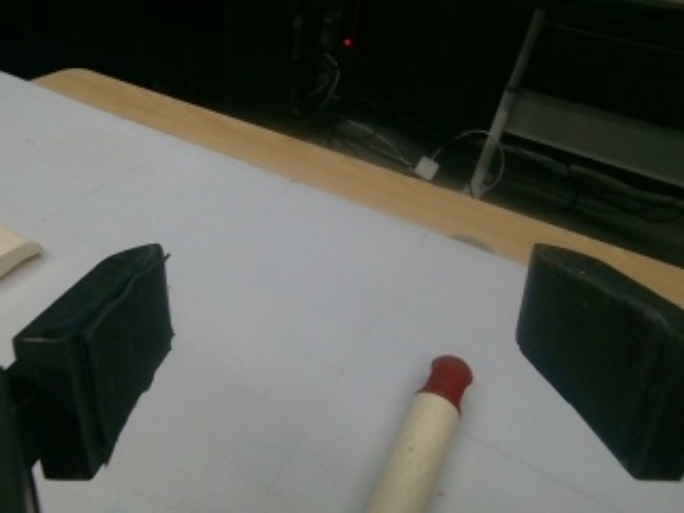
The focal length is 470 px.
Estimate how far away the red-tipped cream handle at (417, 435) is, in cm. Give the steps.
Actual span ≈ 2.2 cm
Edge pixels: (399, 429), (447, 447)
Span in pixels = √((447 − 399)² + (447 − 429)²) = 51 px
Distance = focal length × actual span ÷ span in pixels = 470 × 2.2 ÷ 51 = 20.3 cm
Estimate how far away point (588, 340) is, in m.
0.079
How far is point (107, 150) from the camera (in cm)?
41.0
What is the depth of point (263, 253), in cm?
32.1
